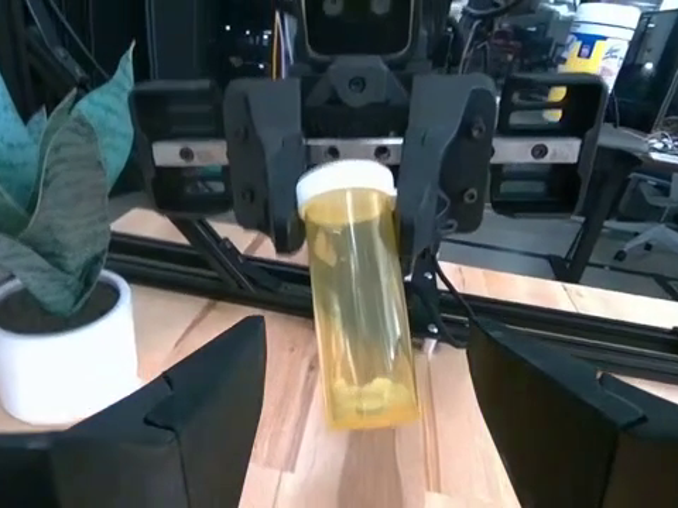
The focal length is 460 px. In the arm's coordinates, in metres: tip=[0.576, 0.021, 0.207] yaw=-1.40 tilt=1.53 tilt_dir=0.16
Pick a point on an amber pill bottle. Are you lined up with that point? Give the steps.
Amber pill bottle: pixel (358, 302)
Where the gripper would land if it went straight down: (375, 331)
Error right in the image ≈ -0.004 m
Error up in the image ≈ 0.005 m
Image right, in the arm's axes = (cos(yaw), sin(yaw)) = (cos(-1.40), sin(-1.40)) = (0.170, -0.985)
Image up, in the arm's axes = (-sin(yaw), cos(yaw)) = (0.985, 0.170)
Move = error right × image right + error up × image up = -0.004 × (0.170, -0.985) + 0.005 × (0.985, 0.170) = (0.004, 0.005) m
Goal = tip + move = (0.576, 0.021) + (0.004, 0.005) = (0.580, 0.026) m
Distance to move = √(0.004² + 0.005²) = 0.006 m
Lined up (within 0.02 m)? 0.006 < 0.02, so yes
